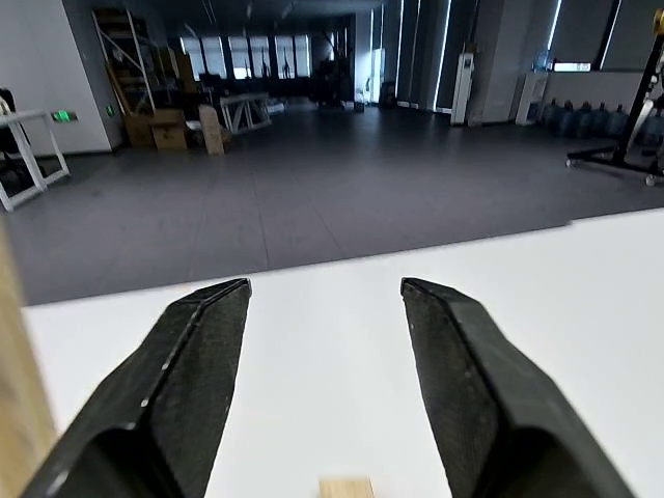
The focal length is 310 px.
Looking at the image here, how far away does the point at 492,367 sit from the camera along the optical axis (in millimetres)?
57

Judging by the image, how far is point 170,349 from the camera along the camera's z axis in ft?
0.199

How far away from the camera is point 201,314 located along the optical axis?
0.070 m

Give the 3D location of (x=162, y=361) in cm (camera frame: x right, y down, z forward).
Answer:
(-3.1, 1.7, 5.8)

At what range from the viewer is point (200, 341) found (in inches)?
2.65

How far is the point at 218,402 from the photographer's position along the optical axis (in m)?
0.074

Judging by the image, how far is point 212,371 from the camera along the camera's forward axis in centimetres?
7.2

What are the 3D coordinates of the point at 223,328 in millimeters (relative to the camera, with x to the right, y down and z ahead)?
(-27, 15, 80)

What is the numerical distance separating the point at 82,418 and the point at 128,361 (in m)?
0.011

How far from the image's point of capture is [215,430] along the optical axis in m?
0.072

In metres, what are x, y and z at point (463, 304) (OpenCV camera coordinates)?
(0.030, 0.008, 0.071)

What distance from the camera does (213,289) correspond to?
0.084 metres

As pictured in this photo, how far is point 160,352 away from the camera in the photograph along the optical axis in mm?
60
